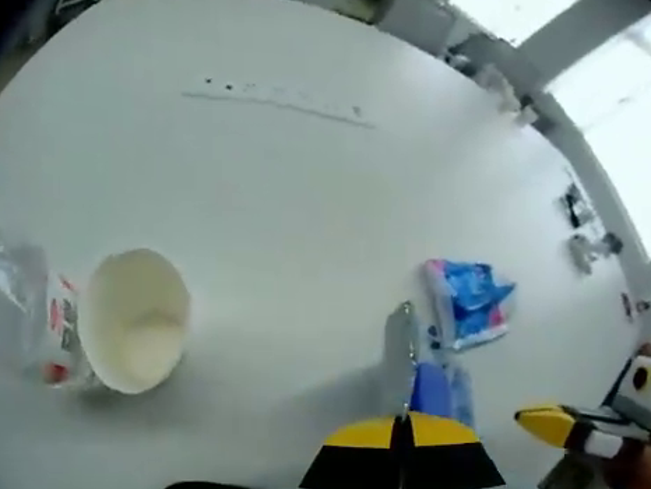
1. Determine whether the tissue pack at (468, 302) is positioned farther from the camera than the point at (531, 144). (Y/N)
N
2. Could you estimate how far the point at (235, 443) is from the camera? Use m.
approximately 0.17 m
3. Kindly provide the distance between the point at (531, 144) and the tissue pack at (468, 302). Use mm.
approximately 994 mm
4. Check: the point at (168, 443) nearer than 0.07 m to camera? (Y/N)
N
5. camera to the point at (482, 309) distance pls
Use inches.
approximately 13 in
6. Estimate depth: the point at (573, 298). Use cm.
approximately 49 cm
